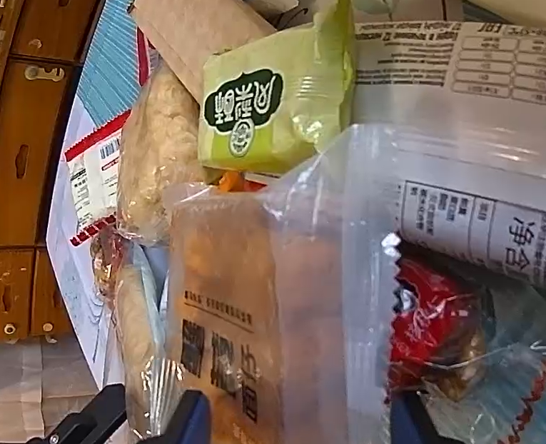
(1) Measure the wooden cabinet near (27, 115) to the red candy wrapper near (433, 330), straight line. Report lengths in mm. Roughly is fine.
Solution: I'd say 1016 mm.
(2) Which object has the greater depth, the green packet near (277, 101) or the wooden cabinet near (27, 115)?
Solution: My answer is the wooden cabinet.
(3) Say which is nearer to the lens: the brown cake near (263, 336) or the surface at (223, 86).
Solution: The brown cake near (263, 336) is closest.
